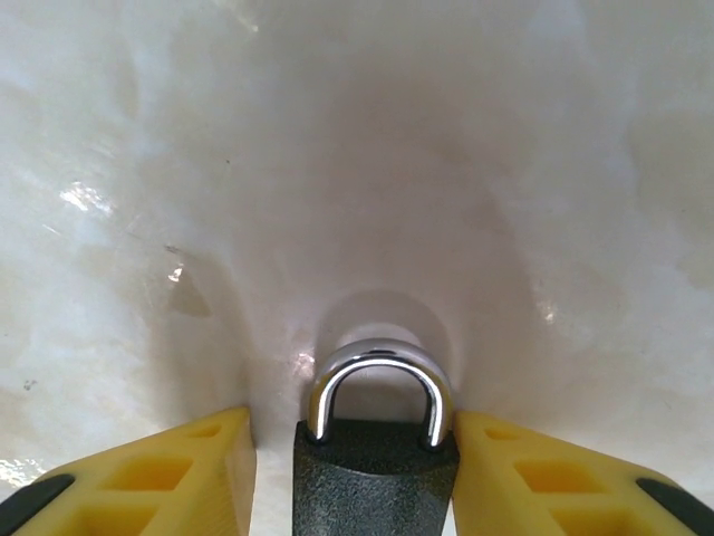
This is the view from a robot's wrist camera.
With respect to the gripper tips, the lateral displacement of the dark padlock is 0.1 inches to the right.
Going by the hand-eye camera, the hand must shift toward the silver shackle up.
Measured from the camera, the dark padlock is 3.2 inches away.
